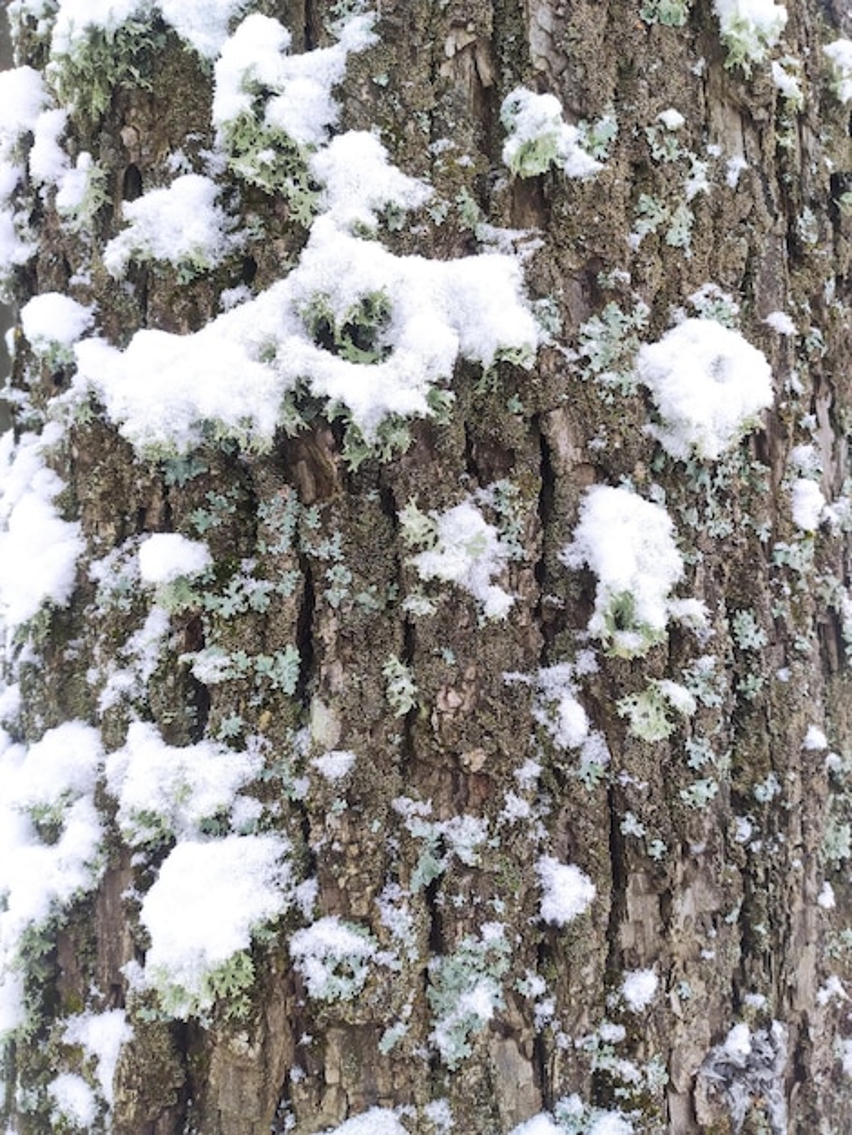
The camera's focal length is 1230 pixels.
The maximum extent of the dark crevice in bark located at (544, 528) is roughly 84 mm.
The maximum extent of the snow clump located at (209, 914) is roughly 61 mm.
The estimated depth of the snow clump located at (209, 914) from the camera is 391 mm.
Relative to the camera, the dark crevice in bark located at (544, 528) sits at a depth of 414 mm.
